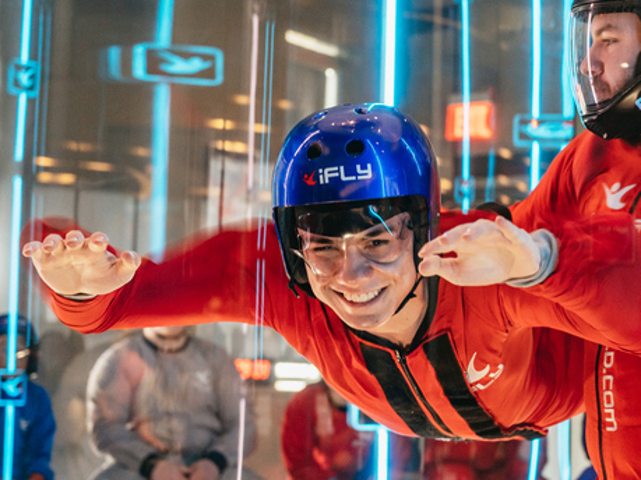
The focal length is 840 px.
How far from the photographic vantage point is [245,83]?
2.43 meters

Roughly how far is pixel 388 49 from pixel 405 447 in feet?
4.09

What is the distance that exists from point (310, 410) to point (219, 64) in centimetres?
110

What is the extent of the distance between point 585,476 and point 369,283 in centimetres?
146

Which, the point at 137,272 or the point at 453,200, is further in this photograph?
the point at 453,200

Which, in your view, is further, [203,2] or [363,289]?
[203,2]

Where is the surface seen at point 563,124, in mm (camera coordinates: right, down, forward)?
(594, -282, 2033)

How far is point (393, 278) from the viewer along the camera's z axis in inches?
53.8

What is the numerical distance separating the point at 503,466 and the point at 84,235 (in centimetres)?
174

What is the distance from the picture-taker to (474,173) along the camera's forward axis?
2.25 meters

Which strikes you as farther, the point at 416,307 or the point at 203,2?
the point at 203,2

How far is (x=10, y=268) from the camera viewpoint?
8.42ft

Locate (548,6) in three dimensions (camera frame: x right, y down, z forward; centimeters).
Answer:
(61, -63, 223)

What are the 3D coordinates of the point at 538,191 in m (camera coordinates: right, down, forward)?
(0.40, -0.09, 1.53)

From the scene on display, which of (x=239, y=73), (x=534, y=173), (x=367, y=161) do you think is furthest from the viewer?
(x=239, y=73)

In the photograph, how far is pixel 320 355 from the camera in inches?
63.7

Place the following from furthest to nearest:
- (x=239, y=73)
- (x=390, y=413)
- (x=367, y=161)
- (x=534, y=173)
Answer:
(x=239, y=73)
(x=534, y=173)
(x=390, y=413)
(x=367, y=161)

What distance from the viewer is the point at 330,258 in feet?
4.44

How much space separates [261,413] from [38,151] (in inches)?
40.6

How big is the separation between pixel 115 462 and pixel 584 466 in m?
1.40

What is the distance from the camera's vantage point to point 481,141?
2256 millimetres

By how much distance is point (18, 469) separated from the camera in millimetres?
2581

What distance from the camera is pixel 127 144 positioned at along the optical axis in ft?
8.44
